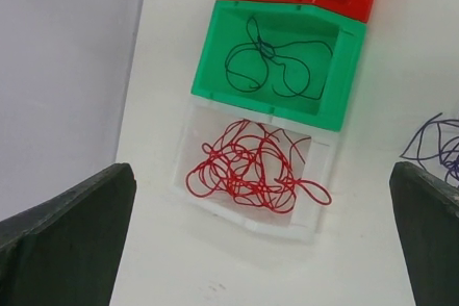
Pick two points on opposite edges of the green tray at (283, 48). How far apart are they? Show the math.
True span ≈ 18.4 cm
Opposite edges: (206, 38), (354, 76)
Span in the image = √((354 − 206)² + (76 − 38)²) = 153 px
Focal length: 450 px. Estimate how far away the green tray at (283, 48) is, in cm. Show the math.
Distance from the camera = focal length × true span ÷ span in the image = 450 × 18.4 ÷ 153 = 54.1 cm
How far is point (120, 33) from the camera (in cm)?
75.8
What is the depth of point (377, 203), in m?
0.475
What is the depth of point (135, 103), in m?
0.724
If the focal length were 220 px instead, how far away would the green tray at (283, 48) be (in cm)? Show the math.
Distance from the camera = focal length × true span ÷ span in the image = 220 × 18.4 ÷ 153 = 26.5 cm
